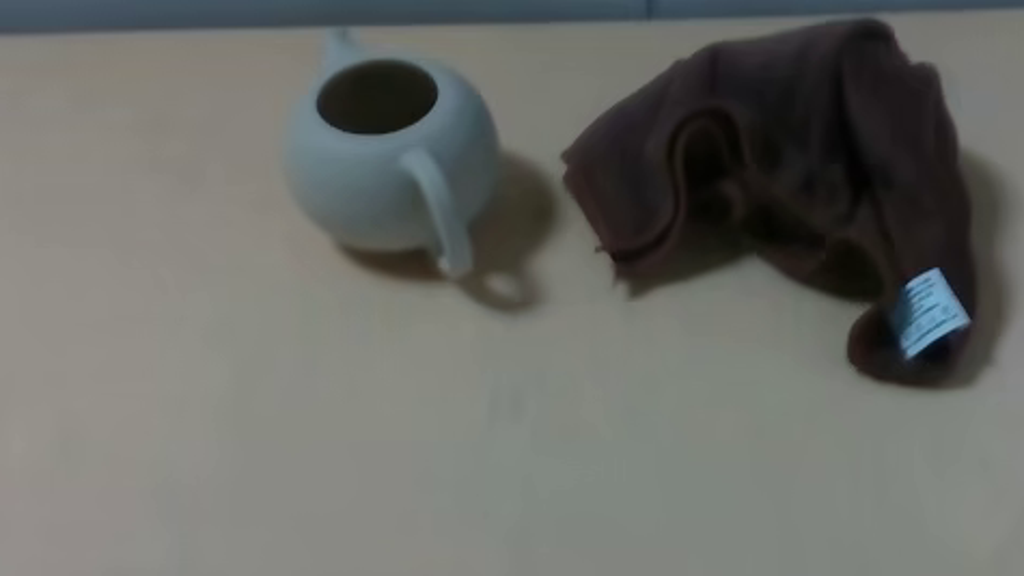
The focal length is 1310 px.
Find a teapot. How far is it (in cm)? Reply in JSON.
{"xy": [389, 158], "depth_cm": 50.9}
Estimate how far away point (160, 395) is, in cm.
51.0
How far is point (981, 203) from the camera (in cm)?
57.1
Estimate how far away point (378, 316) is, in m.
0.535
